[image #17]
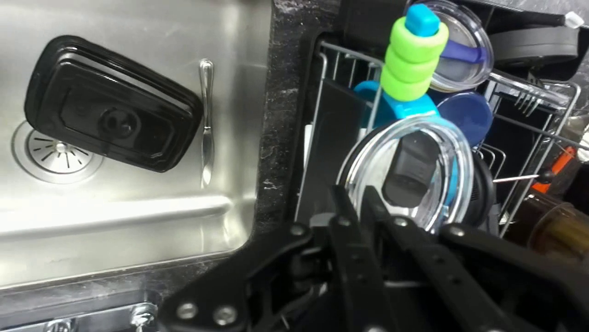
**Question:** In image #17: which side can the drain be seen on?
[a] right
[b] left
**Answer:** [b] left

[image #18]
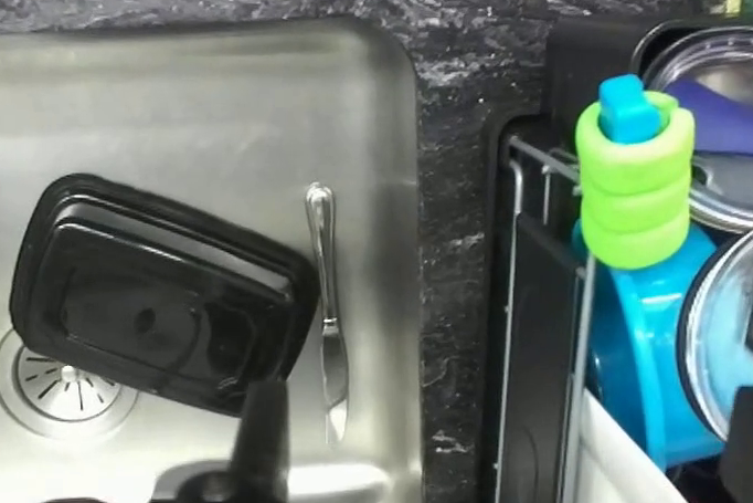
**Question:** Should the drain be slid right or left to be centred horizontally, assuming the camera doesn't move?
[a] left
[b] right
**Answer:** [b] right

